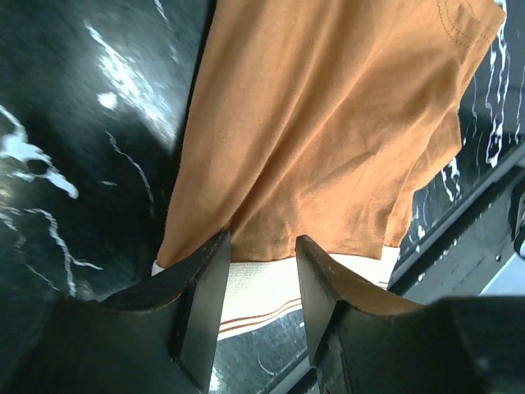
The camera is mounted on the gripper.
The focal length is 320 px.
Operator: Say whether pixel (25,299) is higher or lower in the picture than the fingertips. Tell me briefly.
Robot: In the picture, pixel (25,299) appears lower than the fingertips.
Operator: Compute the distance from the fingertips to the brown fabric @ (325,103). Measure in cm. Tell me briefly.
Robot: Around 6.8 cm to the brown fabric @ (325,103).
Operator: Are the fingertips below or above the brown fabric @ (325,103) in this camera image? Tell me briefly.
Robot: In the camera image, the fingertips are below the brown fabric @ (325,103).
